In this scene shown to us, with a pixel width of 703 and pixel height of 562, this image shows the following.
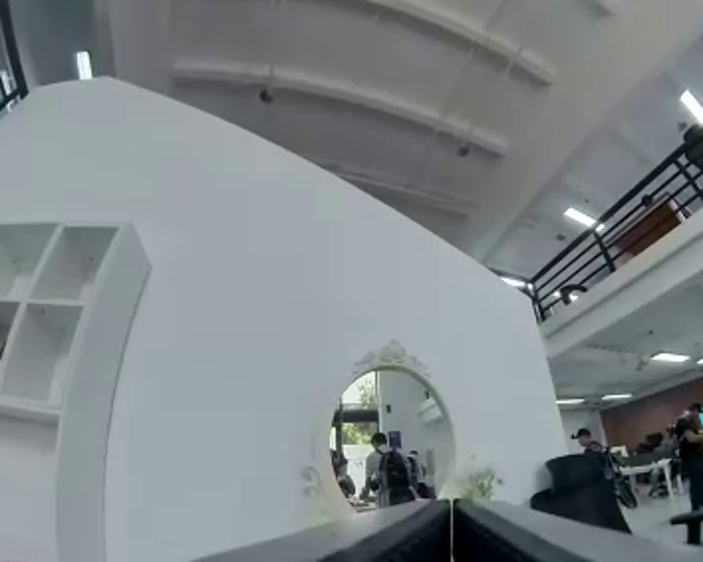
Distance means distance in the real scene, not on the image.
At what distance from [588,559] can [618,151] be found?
613.1 cm

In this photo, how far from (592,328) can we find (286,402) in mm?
3618

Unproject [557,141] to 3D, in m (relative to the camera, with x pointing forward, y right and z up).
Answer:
(4.081, 3.148, 2.491)

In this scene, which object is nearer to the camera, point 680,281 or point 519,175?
point 680,281

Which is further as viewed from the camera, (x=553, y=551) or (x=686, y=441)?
(x=686, y=441)

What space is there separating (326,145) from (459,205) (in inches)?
112.35

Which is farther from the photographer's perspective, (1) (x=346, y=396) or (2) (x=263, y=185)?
(2) (x=263, y=185)

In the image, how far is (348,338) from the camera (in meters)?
1.165

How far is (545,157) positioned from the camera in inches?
169.82

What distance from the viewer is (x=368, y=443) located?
96.7 cm

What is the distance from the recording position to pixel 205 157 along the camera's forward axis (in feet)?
5.412

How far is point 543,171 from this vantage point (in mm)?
4342

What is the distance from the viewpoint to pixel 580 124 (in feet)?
11.889

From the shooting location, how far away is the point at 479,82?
432.0cm

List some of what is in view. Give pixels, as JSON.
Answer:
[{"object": "mirror", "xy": [390, 455]}]

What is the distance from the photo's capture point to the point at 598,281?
10.127 feet

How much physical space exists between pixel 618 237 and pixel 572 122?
223.4cm

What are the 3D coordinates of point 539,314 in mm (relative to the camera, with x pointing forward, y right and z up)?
(3746, 2692, -411)
